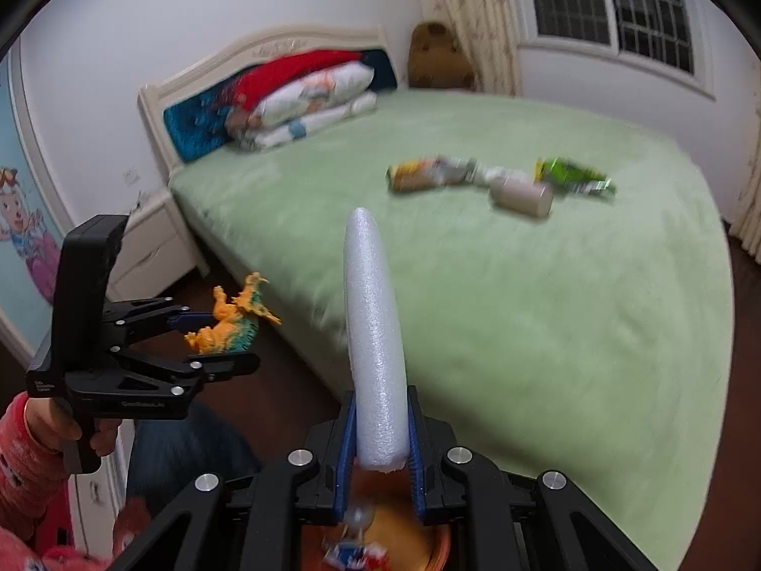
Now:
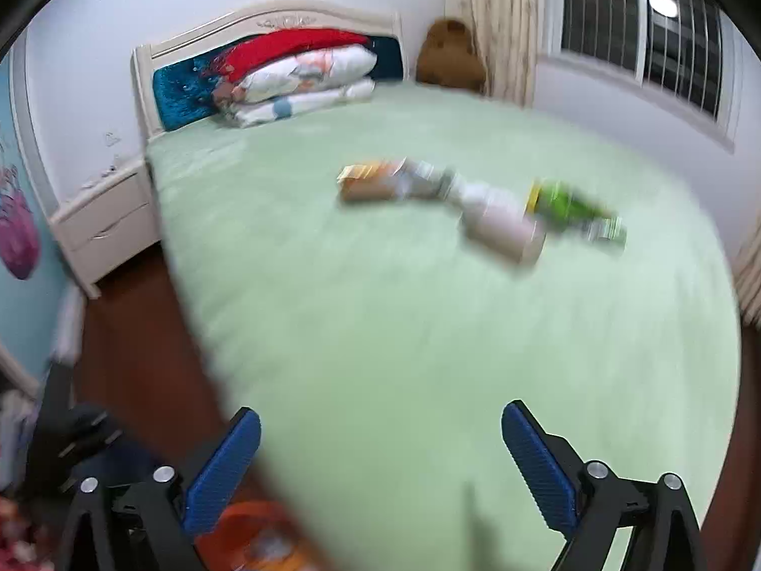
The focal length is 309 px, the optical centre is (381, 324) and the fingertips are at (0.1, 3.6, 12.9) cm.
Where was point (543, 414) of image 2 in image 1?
[573, 300]
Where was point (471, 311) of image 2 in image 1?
[512, 248]
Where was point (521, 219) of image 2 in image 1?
[532, 185]
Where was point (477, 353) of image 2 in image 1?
[522, 270]
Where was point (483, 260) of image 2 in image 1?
[511, 217]
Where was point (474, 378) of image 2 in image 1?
[524, 284]
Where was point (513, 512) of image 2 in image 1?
[575, 362]
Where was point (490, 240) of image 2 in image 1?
[512, 204]
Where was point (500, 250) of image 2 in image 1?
[521, 210]
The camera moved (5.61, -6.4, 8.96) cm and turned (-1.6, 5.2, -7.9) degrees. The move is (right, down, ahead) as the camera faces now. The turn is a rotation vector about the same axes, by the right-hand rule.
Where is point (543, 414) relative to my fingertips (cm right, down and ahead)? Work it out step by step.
Same point in image 1: (573, 300)
Lens distortion: too large to triangulate
Depth by eye ~ 16.8 cm
Right of the camera ~ 10.1 cm
Down from the camera ~ 5.7 cm
From the fingertips = (right, down, depth) - fingertips = (10.1, 5.7, 16.8) - (0.1, 3.6, 12.9) = (10.0, 2.1, 3.9) cm
Between the fingers? no
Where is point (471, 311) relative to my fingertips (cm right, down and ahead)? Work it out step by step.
Same point in image 1: (512, 248)
Lens distortion: too large to triangulate
Depth by eye ~ 23.0 cm
Right of the camera ~ 7.0 cm
Down from the camera ~ -1.0 cm
From the fingertips = (right, down, depth) - fingertips = (7.0, -1.0, 23.0) - (0.1, 3.6, 12.9) = (6.9, -4.6, 10.1) cm
Between the fingers? no
